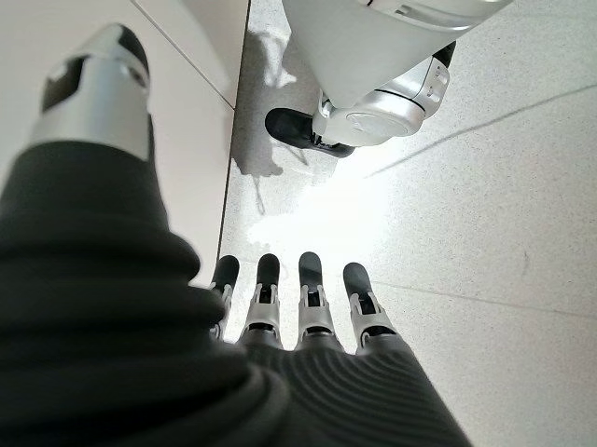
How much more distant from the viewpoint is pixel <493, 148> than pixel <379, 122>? Approximately 29.2 cm.
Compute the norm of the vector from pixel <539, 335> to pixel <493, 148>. About 41.9 cm apart.
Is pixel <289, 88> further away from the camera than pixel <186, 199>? yes
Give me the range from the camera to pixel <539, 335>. That's 65.0 cm.
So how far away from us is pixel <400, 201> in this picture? The depth is 62.8 cm.
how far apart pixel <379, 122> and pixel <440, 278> Estimated: 46.7 cm.
